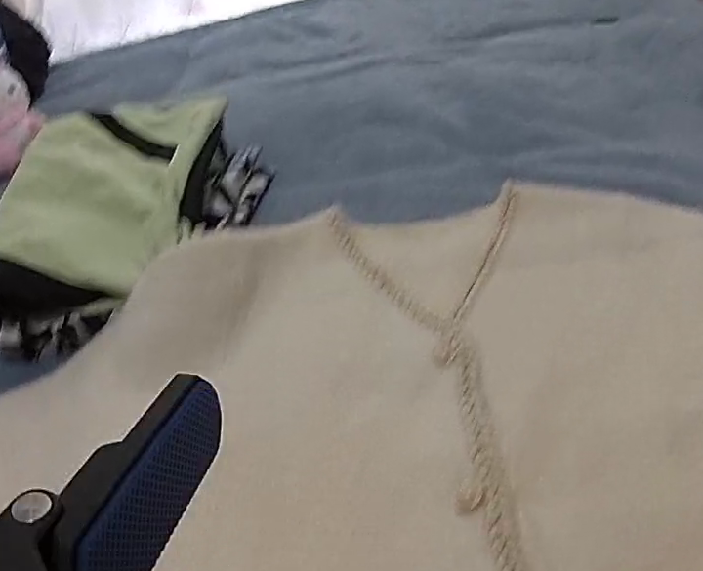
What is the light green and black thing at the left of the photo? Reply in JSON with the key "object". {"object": "folded fabric item"}
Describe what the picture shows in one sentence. A cream buttoned garment with braided trim is spread out on a blue-grey cover beside a small pile of folded fabric, with a black and blue gripper finger at the lower left.
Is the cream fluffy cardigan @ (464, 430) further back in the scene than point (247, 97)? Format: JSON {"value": false}
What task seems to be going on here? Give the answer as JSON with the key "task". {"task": "folding clothes"}
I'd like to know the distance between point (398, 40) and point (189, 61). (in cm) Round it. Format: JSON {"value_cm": 42}
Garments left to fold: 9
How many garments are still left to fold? There are 9 garments left to fold.
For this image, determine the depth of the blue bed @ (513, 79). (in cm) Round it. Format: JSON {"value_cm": 77}
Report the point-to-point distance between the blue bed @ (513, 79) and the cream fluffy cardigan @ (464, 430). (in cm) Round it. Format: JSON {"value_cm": 54}
